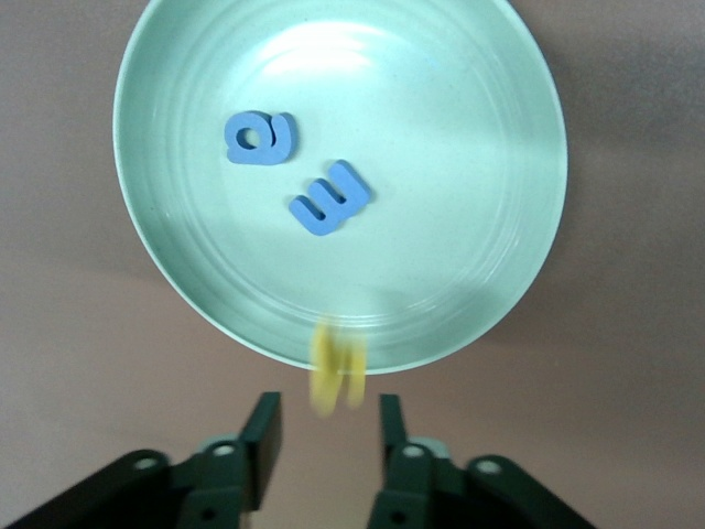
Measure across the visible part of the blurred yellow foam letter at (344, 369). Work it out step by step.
Actual span ≈ 2.8 cm
Edges: (313, 368), (365, 370)
Span in pixels = √((365 - 313)² + (370 - 368)²) = 52 px
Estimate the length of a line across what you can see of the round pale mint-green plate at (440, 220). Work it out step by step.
Actual span ≈ 19.8 cm
Edges: (127, 207), (562, 207)
Span in pixels = 562 - 127 = 435 px
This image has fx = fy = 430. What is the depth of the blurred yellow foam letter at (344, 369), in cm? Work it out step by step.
Distance = focal length · actual span / span in pixels = 430 · 2.8 / 52 = 23.2 cm
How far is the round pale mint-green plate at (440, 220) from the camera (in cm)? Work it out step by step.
Distance = focal length · actual span / span in pixels = 430 · 19.8 / 435 = 19.6 cm
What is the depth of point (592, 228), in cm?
20.1
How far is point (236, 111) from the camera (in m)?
0.198
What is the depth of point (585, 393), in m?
0.246
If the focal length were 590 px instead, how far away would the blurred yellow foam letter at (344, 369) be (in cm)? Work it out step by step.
Distance = focal length · actual span / span in pixels = 590 · 2.8 / 52 = 31.8 cm
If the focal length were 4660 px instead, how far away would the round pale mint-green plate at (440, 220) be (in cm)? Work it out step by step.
Distance = focal length · actual span / span in pixels = 4660 · 19.8 / 435 = 212.1 cm
